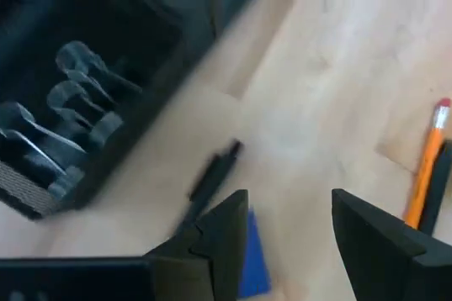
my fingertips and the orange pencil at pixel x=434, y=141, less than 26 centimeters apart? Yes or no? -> Yes
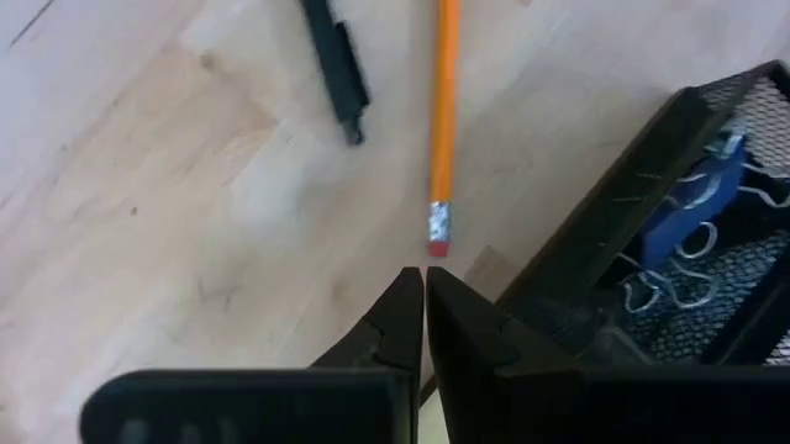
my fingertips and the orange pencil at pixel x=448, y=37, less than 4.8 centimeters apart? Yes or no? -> No
